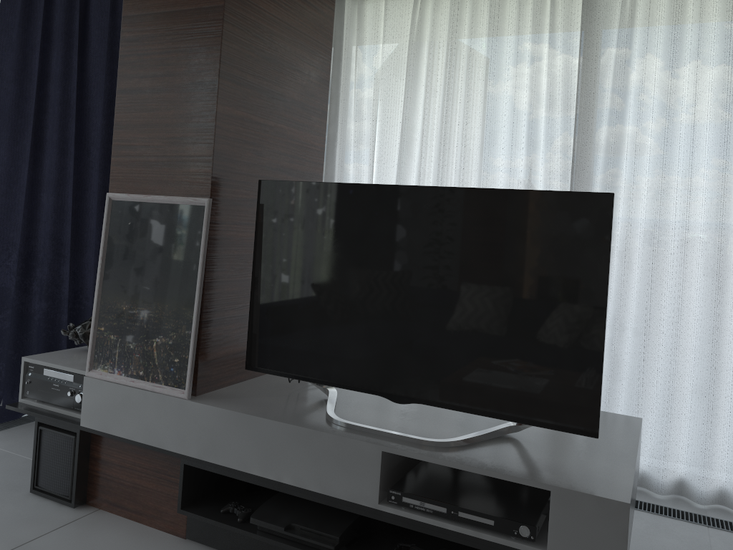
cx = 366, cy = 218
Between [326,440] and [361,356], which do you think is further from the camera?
[361,356]

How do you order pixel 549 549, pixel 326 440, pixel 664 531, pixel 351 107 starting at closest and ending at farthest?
pixel 549 549, pixel 326 440, pixel 664 531, pixel 351 107

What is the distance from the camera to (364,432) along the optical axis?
1.97 metres

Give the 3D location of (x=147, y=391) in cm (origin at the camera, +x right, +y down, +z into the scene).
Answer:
(-78, 62, 226)

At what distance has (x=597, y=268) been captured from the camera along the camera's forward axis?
1.82 metres

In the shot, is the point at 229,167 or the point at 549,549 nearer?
the point at 549,549

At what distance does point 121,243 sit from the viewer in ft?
7.87

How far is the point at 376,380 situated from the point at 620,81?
1899mm

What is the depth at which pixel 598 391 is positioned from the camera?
5.92ft

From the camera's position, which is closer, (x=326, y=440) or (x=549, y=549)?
(x=549, y=549)

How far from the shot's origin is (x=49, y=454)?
8.09 feet

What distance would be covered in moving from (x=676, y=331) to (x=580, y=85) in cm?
126

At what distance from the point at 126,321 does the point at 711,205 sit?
256 cm

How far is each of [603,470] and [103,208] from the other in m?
3.24

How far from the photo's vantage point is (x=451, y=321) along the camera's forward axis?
2.00 metres

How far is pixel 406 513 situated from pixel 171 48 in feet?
5.85

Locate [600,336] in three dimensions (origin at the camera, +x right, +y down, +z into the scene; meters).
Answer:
(0.67, 0.34, 1.81)

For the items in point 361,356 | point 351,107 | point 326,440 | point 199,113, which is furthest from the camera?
point 351,107

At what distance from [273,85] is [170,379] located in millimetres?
1195

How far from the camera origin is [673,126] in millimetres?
2932

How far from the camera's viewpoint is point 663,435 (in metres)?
2.90

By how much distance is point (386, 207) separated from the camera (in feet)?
6.93

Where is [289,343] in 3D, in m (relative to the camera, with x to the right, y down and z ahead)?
(-0.27, 0.44, 2.25)
